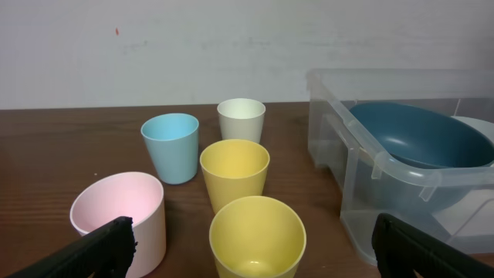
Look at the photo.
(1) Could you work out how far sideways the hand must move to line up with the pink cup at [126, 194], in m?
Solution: left: 0.126 meters
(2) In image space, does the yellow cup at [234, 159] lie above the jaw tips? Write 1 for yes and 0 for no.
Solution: 1
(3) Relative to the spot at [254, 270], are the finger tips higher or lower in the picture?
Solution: higher
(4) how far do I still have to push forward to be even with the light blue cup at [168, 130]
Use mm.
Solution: about 261 millimeters
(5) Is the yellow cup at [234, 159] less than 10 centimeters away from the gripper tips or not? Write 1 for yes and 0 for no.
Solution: 0
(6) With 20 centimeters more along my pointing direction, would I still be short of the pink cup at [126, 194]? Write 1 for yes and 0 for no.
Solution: 0
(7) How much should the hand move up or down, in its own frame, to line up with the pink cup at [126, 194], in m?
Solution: down: 0.093 meters
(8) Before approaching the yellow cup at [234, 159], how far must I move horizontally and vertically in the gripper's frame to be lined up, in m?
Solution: left: 0.018 meters / down: 0.090 meters
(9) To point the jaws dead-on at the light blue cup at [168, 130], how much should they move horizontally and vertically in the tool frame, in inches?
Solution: left: 4.6 inches / down: 3.0 inches
